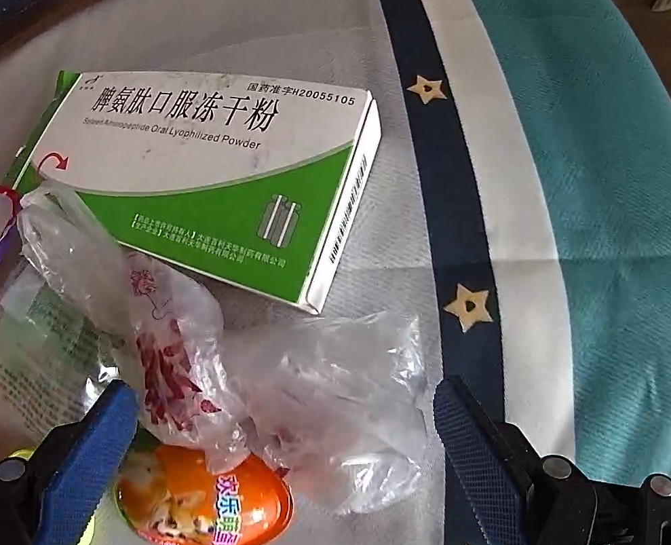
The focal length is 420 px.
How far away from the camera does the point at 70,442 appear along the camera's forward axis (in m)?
0.07

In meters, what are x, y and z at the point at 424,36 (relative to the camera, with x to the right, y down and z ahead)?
(0.043, -0.106, 0.164)

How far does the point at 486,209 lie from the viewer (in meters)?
0.14

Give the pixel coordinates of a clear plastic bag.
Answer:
(326, 391)

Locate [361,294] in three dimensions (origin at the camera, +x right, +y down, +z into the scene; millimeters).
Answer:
(9, 7, 140)

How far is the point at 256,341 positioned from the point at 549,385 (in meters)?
0.10

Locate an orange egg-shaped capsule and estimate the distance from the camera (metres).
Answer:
[203, 507], 0.111 metres

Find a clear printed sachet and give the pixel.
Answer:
[34, 351]

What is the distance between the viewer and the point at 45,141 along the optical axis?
0.471ft

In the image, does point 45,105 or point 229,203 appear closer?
point 229,203

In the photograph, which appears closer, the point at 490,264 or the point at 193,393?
the point at 193,393

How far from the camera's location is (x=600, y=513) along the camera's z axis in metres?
0.06

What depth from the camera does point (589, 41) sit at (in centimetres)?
15.2

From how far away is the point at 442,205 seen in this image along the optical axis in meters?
0.14

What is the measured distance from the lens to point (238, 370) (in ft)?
0.35

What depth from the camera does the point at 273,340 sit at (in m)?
0.11

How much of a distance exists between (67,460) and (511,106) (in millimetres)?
185

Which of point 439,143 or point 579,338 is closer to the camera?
point 579,338

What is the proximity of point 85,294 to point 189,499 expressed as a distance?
0.07 metres
